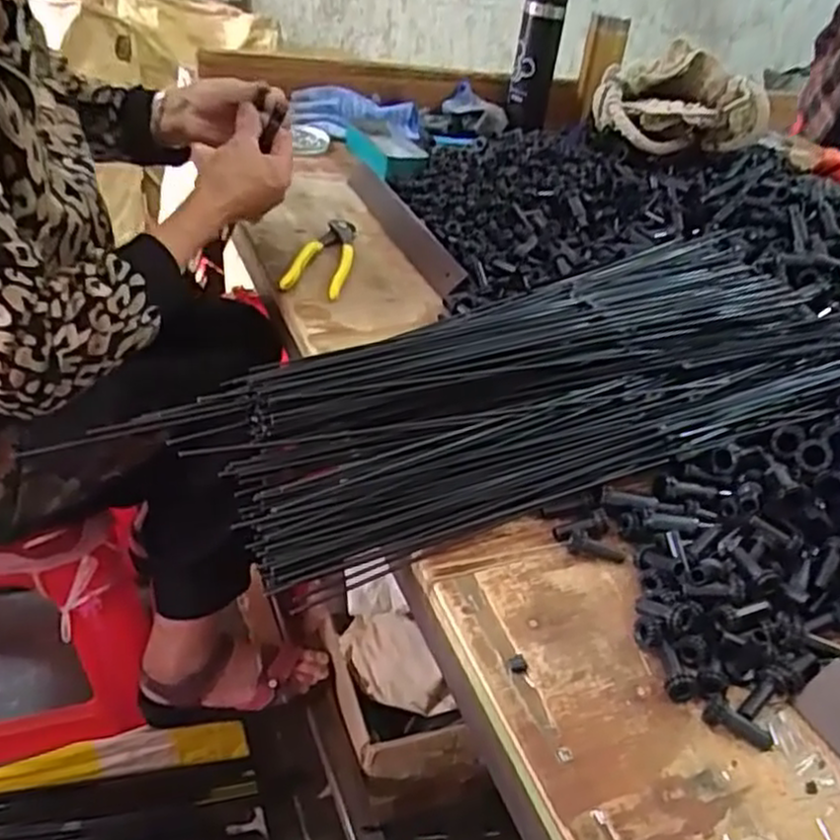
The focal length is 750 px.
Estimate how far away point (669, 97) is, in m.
1.04
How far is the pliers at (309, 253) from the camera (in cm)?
79.3
